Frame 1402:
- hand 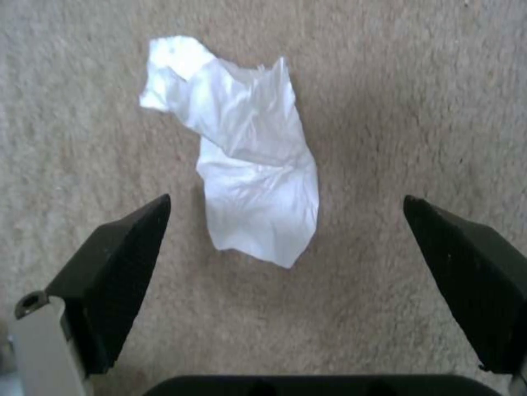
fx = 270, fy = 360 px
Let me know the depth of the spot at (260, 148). 12.9 cm
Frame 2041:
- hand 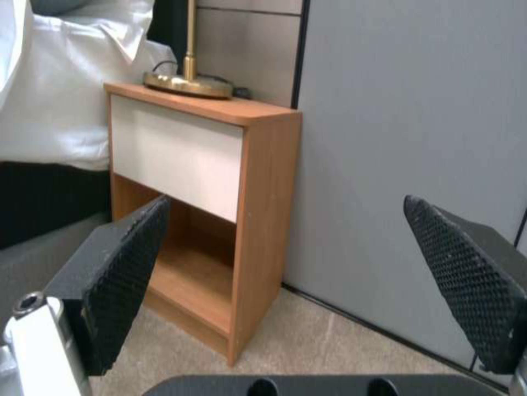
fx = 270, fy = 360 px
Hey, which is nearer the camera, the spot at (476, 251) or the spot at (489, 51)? the spot at (476, 251)
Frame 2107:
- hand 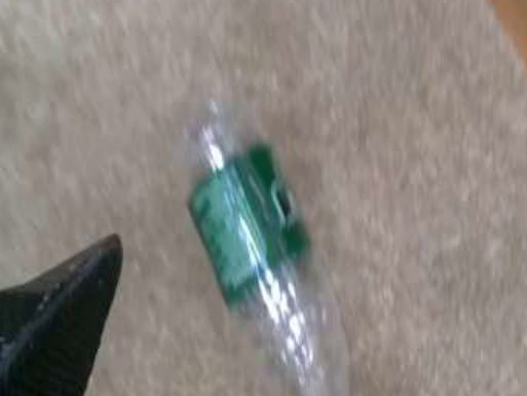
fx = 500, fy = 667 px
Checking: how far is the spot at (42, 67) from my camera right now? 34.8 cm
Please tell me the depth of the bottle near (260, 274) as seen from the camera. 27.0 cm
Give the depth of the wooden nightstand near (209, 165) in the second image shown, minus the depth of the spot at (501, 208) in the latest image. 20.9 cm
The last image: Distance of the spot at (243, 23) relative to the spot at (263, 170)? 11.8 cm
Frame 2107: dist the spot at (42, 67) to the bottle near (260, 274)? 19.2 cm
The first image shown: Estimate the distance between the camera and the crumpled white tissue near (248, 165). 13.1 cm
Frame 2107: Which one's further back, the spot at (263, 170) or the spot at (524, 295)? the spot at (524, 295)
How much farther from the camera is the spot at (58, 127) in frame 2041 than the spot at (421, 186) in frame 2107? 20.3 cm
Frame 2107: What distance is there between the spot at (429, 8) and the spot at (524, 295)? 17.4 cm
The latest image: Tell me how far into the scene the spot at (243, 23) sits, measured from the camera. 36.4 cm
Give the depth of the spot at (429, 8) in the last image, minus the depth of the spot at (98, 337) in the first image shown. 30.6 cm
